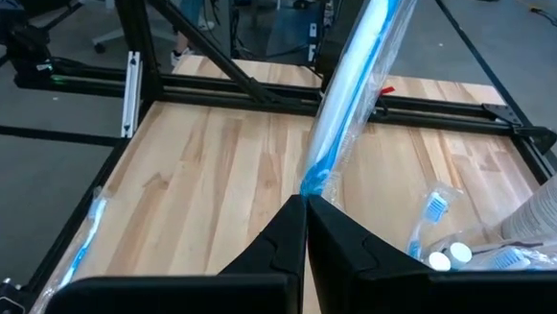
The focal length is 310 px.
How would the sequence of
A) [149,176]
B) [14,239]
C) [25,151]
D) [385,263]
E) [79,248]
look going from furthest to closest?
[25,151], [14,239], [149,176], [79,248], [385,263]

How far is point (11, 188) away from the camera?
138.9 centimetres

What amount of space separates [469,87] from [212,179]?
0.637 metres

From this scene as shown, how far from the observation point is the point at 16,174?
144.8 centimetres

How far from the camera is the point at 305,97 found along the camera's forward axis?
647 millimetres

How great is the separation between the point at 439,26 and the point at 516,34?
0.777 metres

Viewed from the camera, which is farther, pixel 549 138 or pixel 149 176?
pixel 549 138

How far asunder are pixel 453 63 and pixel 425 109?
2321mm

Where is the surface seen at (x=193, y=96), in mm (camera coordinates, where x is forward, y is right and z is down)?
(623, -170, -120)

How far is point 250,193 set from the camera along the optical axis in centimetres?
48.8

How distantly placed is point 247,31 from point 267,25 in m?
0.197

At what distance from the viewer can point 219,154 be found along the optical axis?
540mm

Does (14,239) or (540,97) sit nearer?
(14,239)

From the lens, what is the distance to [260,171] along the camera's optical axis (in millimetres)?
521

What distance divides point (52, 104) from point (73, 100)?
0.112m

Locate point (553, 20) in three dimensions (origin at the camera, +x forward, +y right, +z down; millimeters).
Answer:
(3327, 2985, -1476)

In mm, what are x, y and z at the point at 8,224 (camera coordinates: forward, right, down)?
(1261, -1097, 273)

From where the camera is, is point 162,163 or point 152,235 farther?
point 162,163

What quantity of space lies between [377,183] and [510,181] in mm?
245

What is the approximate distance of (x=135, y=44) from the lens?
53.8 centimetres

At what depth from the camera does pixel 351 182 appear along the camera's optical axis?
1.687ft

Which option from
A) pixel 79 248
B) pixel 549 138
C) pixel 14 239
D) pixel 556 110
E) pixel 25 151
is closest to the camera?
pixel 79 248

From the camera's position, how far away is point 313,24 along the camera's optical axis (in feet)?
8.280
